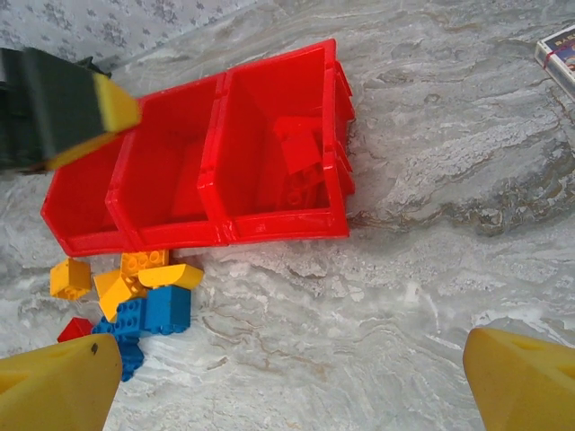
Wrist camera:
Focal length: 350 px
The gripper backs away from the curved yellow brick at x=184, y=276 by moving to the right.
Side of the gripper the blue brick at x=168, y=312 is on (as seen in the image): left
